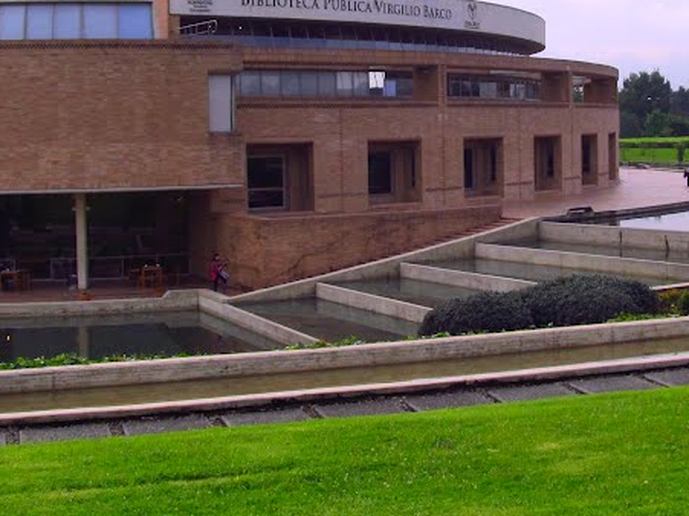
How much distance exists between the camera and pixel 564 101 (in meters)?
44.2

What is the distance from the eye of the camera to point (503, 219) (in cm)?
3378

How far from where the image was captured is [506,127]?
4021 centimetres

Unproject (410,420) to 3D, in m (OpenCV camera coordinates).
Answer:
(0.57, 1.36, 9.34)

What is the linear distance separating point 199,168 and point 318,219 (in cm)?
364

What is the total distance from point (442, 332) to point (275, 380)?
4916mm

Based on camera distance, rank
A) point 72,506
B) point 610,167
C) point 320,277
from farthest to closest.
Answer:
point 610,167 → point 320,277 → point 72,506

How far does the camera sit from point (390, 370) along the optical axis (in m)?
13.5

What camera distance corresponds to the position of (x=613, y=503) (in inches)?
272

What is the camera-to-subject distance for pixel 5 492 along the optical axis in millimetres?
7774

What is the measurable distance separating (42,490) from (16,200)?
27050 millimetres

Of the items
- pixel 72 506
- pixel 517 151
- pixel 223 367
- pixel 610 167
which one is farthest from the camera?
pixel 610 167

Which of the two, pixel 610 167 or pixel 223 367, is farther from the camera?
pixel 610 167

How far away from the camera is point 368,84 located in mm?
36623

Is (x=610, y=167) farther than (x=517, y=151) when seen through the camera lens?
Yes

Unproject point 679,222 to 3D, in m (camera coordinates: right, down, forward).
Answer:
(11.14, -1.19, 35.43)

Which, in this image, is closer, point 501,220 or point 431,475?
point 431,475

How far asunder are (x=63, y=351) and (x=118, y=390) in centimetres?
1149

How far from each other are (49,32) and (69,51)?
12.8ft

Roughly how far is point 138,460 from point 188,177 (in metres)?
21.9

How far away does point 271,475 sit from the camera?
7823mm

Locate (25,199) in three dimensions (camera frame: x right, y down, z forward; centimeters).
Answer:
(-948, -183, 3332)

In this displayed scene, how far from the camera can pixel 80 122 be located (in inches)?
1141
